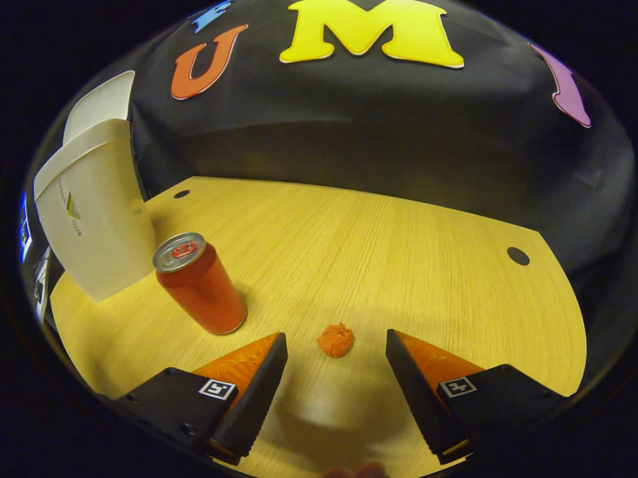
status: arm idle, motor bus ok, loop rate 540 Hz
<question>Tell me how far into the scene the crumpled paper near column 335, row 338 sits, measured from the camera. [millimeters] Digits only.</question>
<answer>174</answer>
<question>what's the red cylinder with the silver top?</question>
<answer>A drink can</answer>
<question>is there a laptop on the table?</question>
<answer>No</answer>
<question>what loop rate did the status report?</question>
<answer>The reported loop rate is 540 Hz.</answer>
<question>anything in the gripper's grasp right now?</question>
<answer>No, nothing</answer>
